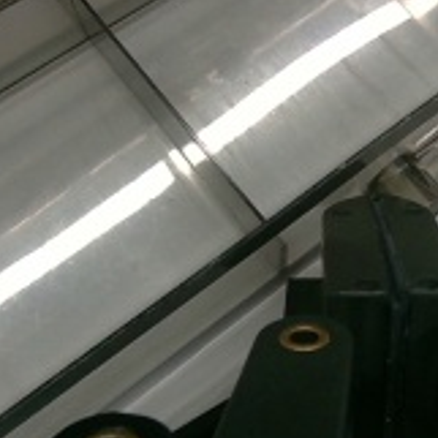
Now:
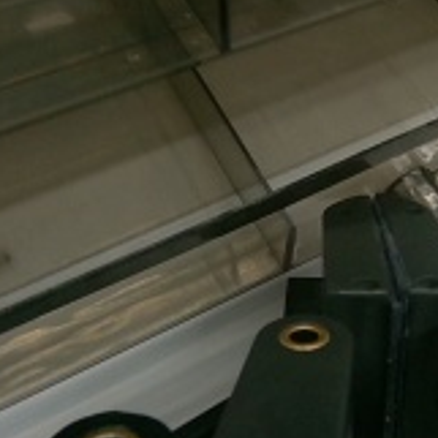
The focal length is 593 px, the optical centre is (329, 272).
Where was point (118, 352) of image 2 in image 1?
out of view
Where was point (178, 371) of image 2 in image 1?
[7, 137]
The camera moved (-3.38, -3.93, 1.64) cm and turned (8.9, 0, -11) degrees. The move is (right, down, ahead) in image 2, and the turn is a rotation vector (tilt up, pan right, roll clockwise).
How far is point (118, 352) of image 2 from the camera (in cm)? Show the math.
Same point in image 1: out of view, so can't triangulate
Depth by eye ≈ 10.9 cm
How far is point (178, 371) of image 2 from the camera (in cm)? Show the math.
Same point in image 1: (7, 137)
Lens distortion: small
With the camera's turn undone = (7, 137) rotated by (-8.9, 0, 11) degrees = (39, 174)
Parallax in y = 174 - 371 = -197 px
Pixels from centre = 174 - 272 = -98 px
Depth = (focal length × move down - pixels from centre × move ahead) / parallax = (593 × (-3.93) - (-98) × 1.64) / (-197) = (-2330.49 - (-160.72)) / (-197) = -2169.77 / (-197) = 11.0 cm
